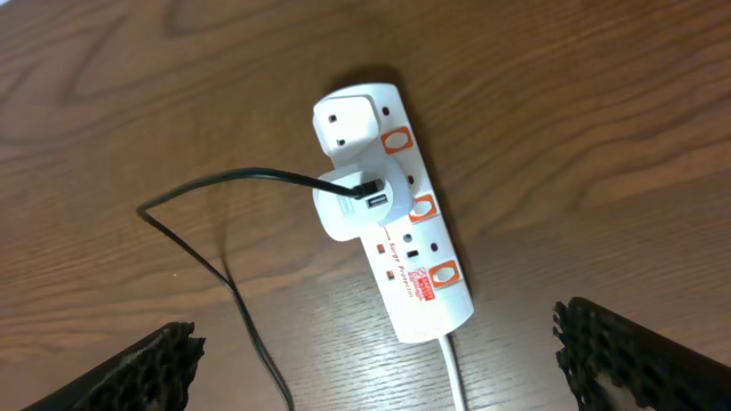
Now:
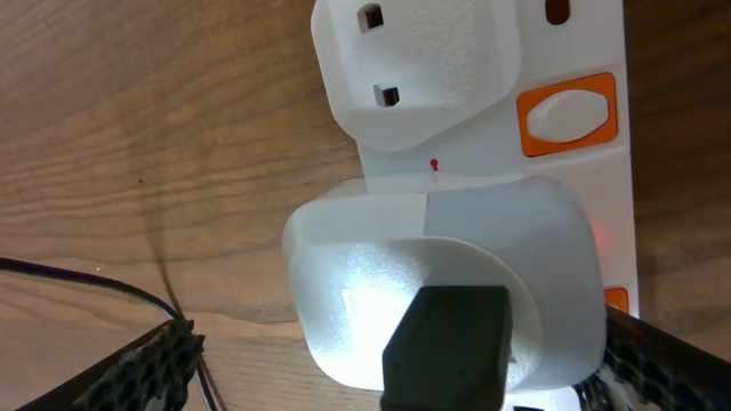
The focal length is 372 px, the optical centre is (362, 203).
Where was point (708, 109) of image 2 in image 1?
[443, 134]
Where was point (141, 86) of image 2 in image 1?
[218, 158]
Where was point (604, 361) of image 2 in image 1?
on the gripper
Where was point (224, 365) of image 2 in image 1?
[264, 314]
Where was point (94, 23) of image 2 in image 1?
[193, 133]
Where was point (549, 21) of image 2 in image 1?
[386, 113]
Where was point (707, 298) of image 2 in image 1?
[466, 198]
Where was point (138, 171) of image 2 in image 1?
[213, 204]
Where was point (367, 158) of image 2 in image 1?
[337, 165]
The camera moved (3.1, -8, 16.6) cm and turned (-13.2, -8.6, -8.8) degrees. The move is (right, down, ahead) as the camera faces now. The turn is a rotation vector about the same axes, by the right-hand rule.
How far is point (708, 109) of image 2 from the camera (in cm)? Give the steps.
In image 1: (443, 134)
Lens distortion: small
Without the rotation = (443, 134) rotated by (13.2, 8.6, 8.8) degrees = (530, 54)
Disparity in x = 530 - 708 = -178 px
Pixels from centre = 530 - 362 = 168 px
Depth = (focal length * move right - pixels from centre * move ahead) / disparity = (372 * 3.1 - 168 * 16.6) / (-178) = (1153.2 - 2788.8) / (-178) = -1635.6 / (-178) = 9.2 cm
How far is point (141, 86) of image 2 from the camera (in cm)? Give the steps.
In image 1: (218, 158)
Lens distortion: small
Without the rotation = (218, 158) rotated by (13.2, 8.6, 8.8) degrees = (288, 53)
Disparity in x = 288 - 141 = 147 px
Pixels from centre = 288 - 362 = -74 px
Depth = (focal length * move right - pixels from centre * move ahead) / disparity = (372 * 3.1 - (-74) * 16.6) / 147 = (1153.2 - (-1228.4)) / 147 = 2381.6 / 147 = 16.2 cm
